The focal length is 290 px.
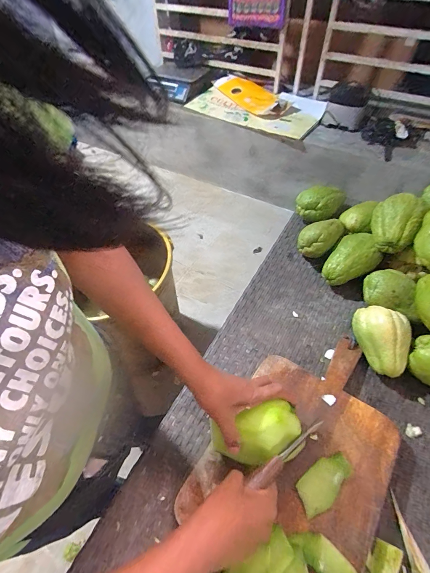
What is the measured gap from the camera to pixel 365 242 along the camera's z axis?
0.605 meters

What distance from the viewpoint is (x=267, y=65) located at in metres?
1.703

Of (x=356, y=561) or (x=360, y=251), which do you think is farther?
(x=360, y=251)

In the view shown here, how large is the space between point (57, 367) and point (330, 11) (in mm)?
1862

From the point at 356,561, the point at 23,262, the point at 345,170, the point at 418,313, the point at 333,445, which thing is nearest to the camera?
the point at 23,262

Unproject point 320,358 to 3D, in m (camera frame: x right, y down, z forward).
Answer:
(0.199, 0.136, 0.555)

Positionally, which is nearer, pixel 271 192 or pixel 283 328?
pixel 283 328

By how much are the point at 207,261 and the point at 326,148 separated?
0.856 m

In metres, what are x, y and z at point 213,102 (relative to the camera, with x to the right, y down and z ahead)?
(-0.009, -1.075, 1.719)

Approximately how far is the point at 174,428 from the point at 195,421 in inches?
1.44

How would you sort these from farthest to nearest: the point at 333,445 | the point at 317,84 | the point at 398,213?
the point at 317,84 > the point at 398,213 > the point at 333,445

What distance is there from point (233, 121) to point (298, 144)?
408 millimetres

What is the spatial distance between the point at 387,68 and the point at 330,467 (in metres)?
1.789

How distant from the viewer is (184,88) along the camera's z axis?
178.9 centimetres

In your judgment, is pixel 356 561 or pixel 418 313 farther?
pixel 418 313

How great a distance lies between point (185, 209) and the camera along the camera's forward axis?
1.867m

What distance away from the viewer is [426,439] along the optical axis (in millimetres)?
468

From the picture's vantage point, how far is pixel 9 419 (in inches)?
6.37

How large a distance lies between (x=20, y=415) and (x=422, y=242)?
1.991ft

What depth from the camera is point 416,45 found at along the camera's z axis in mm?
1445

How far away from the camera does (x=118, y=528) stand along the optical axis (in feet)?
1.364

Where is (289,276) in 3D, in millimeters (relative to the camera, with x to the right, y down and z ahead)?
(170, -23, 672)

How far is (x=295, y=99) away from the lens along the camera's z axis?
1682 mm
